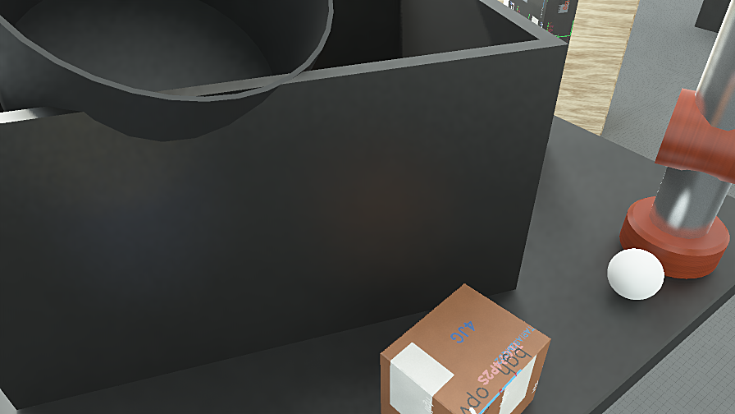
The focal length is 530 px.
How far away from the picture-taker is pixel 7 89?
0.967ft

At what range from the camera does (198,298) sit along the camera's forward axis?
0.369 meters

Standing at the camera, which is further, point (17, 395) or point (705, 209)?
point (705, 209)

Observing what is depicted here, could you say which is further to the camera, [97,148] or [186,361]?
[186,361]

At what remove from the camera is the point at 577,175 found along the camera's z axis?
23.69 inches

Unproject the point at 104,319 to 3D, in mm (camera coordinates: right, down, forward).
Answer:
(-177, 75, 357)

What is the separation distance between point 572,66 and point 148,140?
5.590 feet

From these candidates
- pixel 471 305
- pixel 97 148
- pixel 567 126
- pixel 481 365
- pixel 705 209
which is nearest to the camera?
pixel 97 148

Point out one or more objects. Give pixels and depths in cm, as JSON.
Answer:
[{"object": "ball", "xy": [635, 273], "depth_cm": 42.9}, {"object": "box", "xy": [463, 361], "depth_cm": 32.6}]

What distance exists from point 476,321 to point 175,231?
0.663 feet

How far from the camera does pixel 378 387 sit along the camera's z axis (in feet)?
1.285

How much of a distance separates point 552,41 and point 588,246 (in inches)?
9.56

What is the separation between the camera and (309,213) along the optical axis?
1.156 ft

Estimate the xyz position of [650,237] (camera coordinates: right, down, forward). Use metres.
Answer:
(0.248, 0.027, 0.466)

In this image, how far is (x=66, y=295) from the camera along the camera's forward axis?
1.105 ft

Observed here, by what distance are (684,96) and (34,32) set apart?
1.590 ft

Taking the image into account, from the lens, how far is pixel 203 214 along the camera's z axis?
1.083 feet

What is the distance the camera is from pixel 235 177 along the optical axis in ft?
1.053
